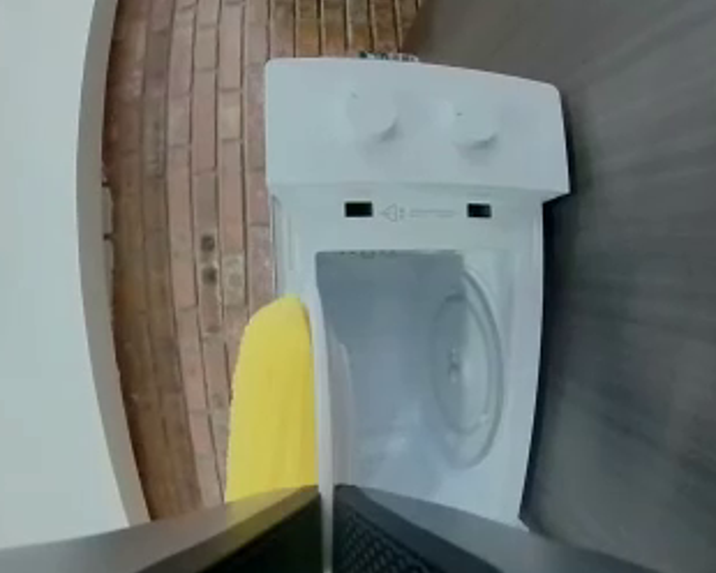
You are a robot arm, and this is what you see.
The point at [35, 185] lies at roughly 52.9 centimeters from the camera.
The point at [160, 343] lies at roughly 70.9 centimeters from the camera.
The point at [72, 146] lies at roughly 53.7 centimeters from the camera.
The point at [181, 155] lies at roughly 69.2 centimeters from the camera.
